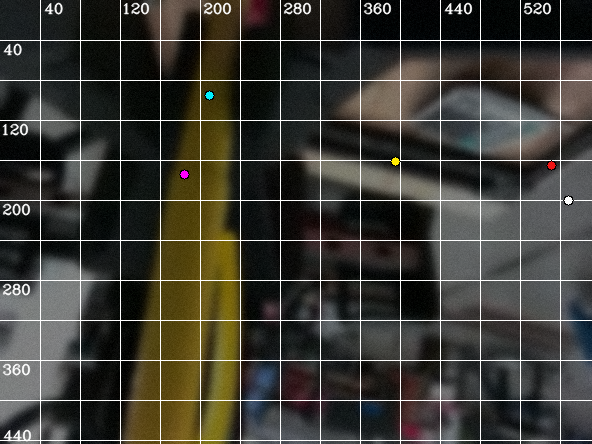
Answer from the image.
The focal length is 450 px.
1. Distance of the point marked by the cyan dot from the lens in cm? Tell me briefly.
9.0 cm from the camera.
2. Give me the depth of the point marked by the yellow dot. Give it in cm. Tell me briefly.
The point marked by the yellow dot sits about 66.9 cm away.
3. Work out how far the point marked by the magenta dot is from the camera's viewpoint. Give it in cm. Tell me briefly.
Estimated at 8.2 cm.
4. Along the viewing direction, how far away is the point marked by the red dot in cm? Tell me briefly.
Close to 59.3 cm.
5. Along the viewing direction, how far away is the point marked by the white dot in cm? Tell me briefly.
Looks like 244.6 cm.
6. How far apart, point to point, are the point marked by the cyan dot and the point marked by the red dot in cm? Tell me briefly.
Around 60.7 cm.
